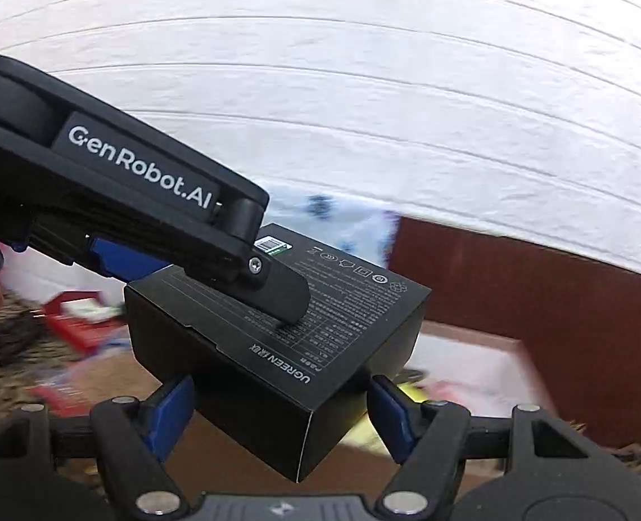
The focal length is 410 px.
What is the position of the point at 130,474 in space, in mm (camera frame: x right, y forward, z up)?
(-32, 59, -36)

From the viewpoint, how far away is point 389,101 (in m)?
0.503

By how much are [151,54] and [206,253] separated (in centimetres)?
61.1

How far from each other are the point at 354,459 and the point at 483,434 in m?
0.177

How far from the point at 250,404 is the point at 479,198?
0.453 meters

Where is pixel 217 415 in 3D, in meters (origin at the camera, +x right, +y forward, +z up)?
(-0.034, 0.130, -0.051)

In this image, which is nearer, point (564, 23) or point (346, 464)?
point (346, 464)

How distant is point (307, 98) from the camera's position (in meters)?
0.523

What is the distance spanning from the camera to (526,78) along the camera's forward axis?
0.461m

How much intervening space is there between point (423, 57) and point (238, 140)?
0.889ft

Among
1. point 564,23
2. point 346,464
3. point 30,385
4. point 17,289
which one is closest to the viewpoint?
point 346,464

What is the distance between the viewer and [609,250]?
464mm

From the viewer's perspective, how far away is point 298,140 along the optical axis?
20.95 inches

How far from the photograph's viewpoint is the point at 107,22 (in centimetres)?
56.8

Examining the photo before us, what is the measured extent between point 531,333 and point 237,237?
46.7cm

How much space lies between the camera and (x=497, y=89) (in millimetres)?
472

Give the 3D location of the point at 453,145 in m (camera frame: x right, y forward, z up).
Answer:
(0.167, 0.494, 0.144)

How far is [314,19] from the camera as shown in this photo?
506 millimetres

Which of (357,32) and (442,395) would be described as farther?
(357,32)

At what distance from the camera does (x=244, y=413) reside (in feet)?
0.397

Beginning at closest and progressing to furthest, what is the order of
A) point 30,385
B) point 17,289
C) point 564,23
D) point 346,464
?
point 346,464
point 30,385
point 564,23
point 17,289

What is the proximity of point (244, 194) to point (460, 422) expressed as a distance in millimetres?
71

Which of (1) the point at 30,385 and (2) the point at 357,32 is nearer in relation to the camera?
(1) the point at 30,385
